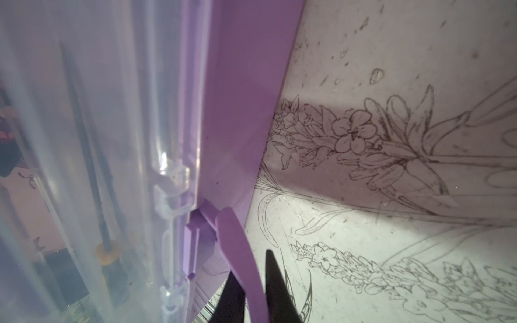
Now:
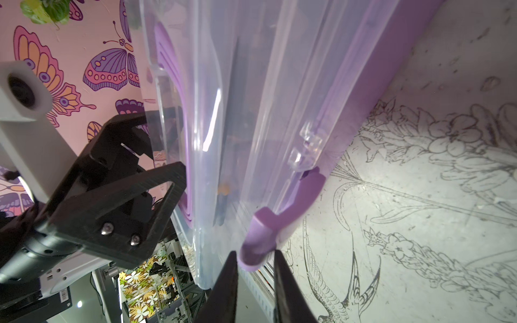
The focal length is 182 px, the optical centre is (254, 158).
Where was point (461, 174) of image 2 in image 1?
[365, 172]
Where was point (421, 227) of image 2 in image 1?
[340, 232]
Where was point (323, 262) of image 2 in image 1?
hidden
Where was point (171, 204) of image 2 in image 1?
moved
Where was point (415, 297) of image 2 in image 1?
[345, 306]
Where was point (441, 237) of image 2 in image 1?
[358, 240]
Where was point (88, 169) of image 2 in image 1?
moved
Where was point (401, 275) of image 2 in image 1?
[331, 286]
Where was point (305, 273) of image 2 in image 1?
hidden
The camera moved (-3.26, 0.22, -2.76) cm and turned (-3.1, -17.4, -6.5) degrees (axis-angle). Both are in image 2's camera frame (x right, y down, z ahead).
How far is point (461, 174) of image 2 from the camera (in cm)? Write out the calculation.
Match in image 1: (365, 172)
Lens distortion: small
Without the rotation = (365, 172) rotated by (3.1, 17.4, 6.5) degrees = (458, 184)
Shift in y = 184 - 174 = 10 px
Pixels from centre = 184 - 158 = 26 px
Depth = (focal length * move down - pixels from centre * move ahead) / shift = (182 * 0.22 - 26 * (-2.76)) / 10 = (40.04 - (-71.76)) / 10 = 111.8 / 10 = 11.2 cm
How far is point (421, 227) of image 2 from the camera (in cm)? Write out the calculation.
Match in image 1: (340, 232)
Lens distortion: small
Without the rotation = (340, 232) rotated by (3.1, 17.4, 6.5) degrees = (407, 250)
Shift in y = 250 - 227 = 23 px
Pixels from centre = 250 - 158 = 92 px
Depth = (focal length * move down - pixels from centre * move ahead) / shift = (182 * 0.22 - 92 * (-2.76)) / 23 = (40.04 - (-253.92)) / 23 = 293.96 / 23 = 12.8 cm
